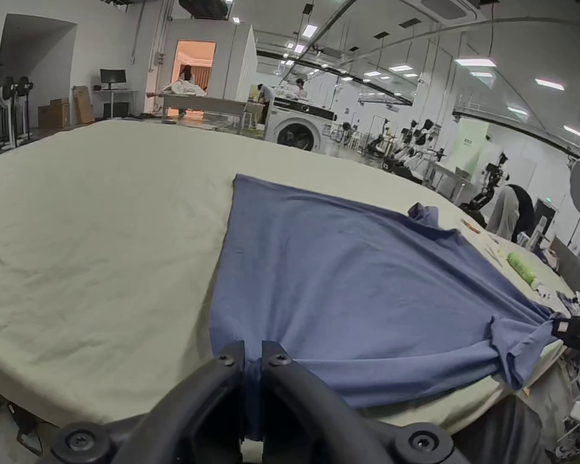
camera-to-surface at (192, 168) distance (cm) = 52
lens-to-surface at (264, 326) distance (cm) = 20
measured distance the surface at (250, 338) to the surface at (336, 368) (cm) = 7
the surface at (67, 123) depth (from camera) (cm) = 310
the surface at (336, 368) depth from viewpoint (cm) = 13
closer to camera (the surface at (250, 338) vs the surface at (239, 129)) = surface at (250, 338)
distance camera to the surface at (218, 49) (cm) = 519
